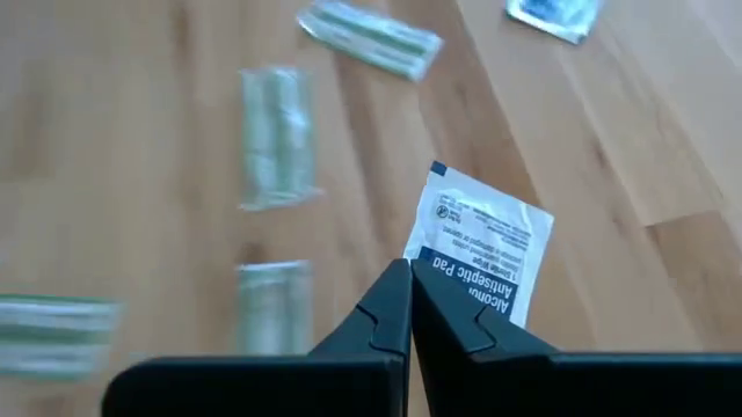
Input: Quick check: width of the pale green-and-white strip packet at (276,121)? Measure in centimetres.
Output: 4.3 cm.
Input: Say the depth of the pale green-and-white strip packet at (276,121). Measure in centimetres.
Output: 22.5 cm.
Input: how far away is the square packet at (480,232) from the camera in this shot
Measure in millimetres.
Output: 193 mm.
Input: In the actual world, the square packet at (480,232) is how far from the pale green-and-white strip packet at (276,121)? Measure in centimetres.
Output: 13.4 cm.
